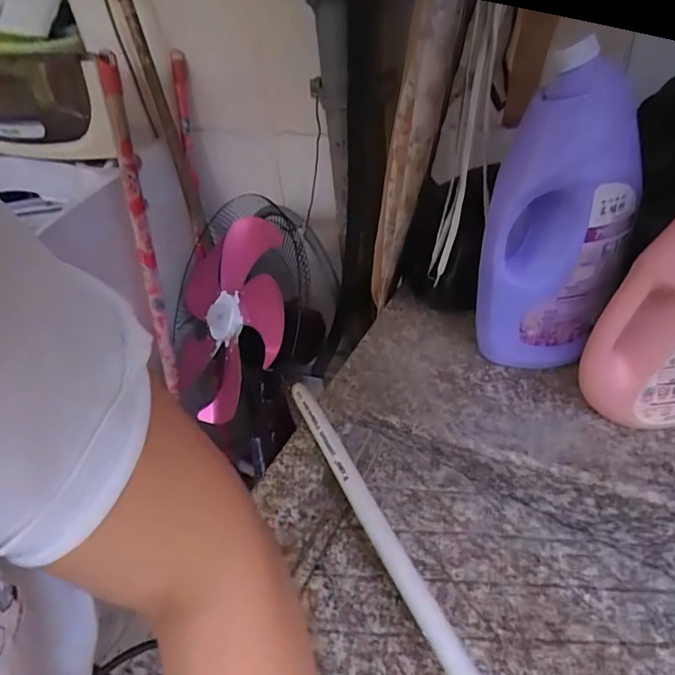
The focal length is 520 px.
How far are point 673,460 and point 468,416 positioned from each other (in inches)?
6.69

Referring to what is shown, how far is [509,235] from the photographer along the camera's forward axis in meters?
0.466

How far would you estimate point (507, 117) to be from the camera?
2.019ft

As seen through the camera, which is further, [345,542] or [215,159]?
[215,159]

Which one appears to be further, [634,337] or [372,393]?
[372,393]

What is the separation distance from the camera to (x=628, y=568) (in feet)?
1.488

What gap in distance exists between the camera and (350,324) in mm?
879

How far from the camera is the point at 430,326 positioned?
2.021 ft

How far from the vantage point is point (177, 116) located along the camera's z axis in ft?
2.939

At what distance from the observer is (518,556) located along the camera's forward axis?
44.6 centimetres

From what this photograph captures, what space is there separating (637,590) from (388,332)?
33.8cm

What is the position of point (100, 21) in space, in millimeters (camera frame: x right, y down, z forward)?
(-417, -556, 909)

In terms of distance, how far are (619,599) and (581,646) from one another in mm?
59

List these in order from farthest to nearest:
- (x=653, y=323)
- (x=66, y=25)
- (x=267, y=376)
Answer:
1. (x=66, y=25)
2. (x=267, y=376)
3. (x=653, y=323)

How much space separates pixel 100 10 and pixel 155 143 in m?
0.226

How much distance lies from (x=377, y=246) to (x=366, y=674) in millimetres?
461

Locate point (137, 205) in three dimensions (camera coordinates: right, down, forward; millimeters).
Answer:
(-266, -175, 685)

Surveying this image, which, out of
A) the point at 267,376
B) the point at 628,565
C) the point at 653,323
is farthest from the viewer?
the point at 267,376

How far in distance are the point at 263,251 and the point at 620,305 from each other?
1.816ft

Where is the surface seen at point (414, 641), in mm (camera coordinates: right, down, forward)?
(58, 230, 392)

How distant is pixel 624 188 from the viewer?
1.384ft

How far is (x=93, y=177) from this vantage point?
0.894 metres

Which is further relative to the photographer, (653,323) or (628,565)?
(628,565)
